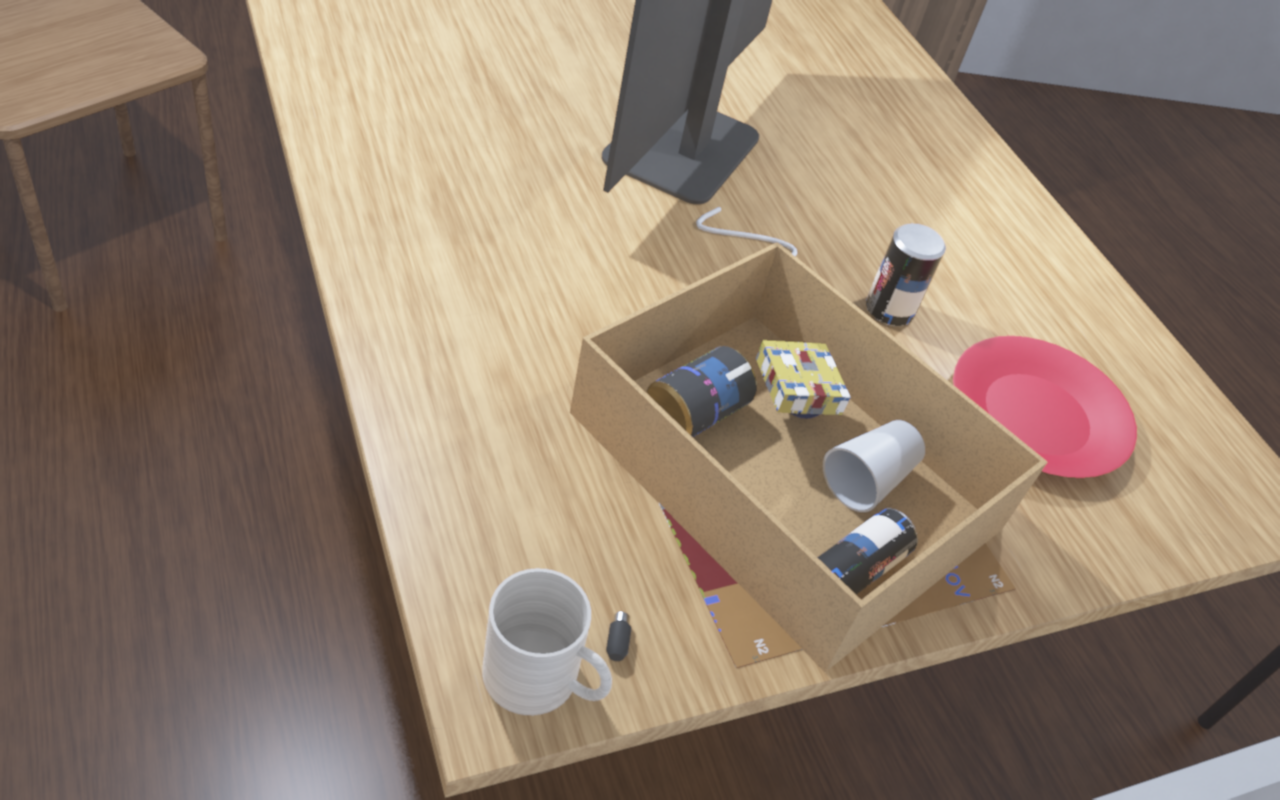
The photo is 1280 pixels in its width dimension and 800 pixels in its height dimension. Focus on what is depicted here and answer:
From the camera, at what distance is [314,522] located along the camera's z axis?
84.99 inches

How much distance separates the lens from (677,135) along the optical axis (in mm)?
1670

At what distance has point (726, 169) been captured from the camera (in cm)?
163.3

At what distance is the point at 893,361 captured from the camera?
1.295 meters

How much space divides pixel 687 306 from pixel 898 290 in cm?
29.8

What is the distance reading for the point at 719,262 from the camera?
151.0 centimetres

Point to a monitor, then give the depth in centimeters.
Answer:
[674,83], 148.3 centimeters

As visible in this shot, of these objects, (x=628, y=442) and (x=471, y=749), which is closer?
(x=471, y=749)

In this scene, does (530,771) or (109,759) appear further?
(109,759)

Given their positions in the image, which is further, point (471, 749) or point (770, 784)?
point (770, 784)

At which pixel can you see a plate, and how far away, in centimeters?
[1050, 403], 142.5 centimeters

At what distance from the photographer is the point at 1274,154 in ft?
11.932

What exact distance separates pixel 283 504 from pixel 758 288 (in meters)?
1.174

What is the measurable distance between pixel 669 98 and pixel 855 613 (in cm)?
75.2

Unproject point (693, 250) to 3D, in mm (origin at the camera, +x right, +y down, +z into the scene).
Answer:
(71, -197, 1518)

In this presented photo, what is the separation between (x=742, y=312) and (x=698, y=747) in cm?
90.5

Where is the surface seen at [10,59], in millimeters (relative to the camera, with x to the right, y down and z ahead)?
(-1202, -650, 2198)

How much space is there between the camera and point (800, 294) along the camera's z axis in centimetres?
136.5

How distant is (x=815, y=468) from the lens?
50.91 inches
